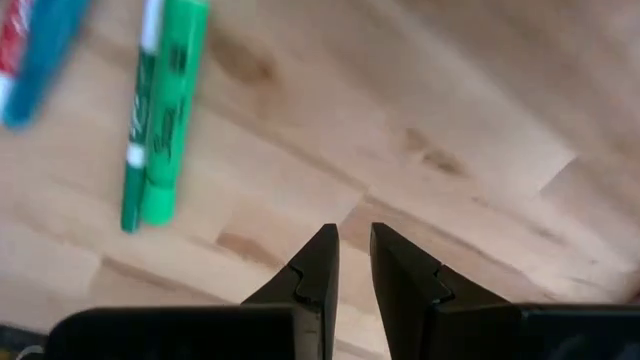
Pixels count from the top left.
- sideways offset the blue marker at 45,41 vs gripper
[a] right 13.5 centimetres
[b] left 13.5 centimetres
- [b] left 13.5 centimetres
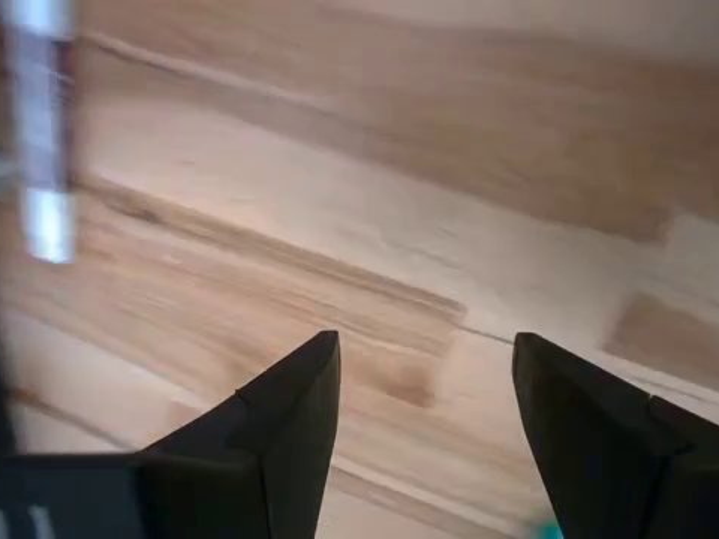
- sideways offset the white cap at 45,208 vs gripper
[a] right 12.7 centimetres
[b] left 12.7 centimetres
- [b] left 12.7 centimetres
